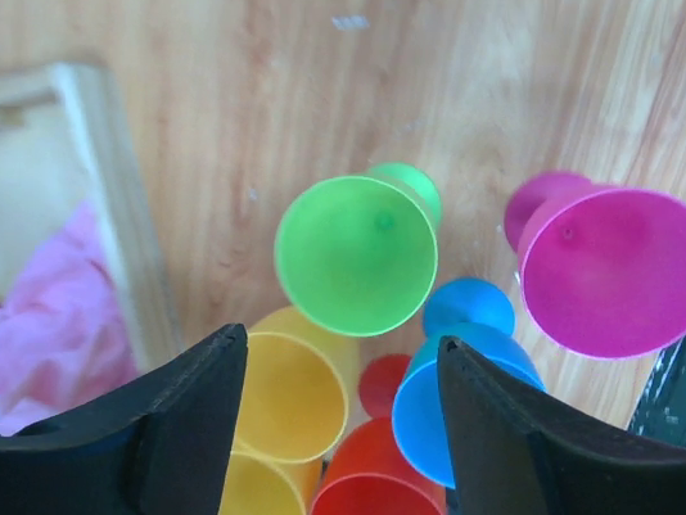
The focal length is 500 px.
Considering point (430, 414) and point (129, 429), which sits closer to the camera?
point (129, 429)

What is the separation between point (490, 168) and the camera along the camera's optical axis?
389mm

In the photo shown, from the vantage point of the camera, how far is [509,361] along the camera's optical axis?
25.3 cm

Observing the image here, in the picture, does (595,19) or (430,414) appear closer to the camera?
(430,414)

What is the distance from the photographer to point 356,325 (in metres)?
0.266

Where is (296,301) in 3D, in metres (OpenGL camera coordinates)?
(-0.025, -0.023, -0.266)

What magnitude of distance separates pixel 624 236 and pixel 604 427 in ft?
0.827

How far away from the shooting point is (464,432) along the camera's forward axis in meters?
0.108

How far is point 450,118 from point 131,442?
0.362 meters

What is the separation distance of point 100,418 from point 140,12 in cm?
42.9

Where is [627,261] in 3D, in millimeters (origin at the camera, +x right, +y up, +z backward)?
(168, -2, -295)

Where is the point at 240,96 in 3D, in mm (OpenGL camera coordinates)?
(-84, 132, -417)

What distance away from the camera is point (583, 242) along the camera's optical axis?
1.080 feet

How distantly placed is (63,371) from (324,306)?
281 mm

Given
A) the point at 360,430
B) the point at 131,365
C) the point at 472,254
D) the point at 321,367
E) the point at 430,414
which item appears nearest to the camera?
the point at 430,414

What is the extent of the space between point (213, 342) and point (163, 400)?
0.038 meters

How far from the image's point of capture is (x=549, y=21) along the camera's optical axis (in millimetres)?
357

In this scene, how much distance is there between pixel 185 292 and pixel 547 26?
37.0 centimetres

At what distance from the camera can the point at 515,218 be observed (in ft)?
1.280

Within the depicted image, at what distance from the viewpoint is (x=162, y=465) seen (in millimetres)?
78

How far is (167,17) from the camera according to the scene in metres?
0.414

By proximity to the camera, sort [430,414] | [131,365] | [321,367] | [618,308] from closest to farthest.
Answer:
[618,308] < [430,414] < [321,367] < [131,365]

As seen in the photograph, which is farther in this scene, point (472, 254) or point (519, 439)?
point (472, 254)
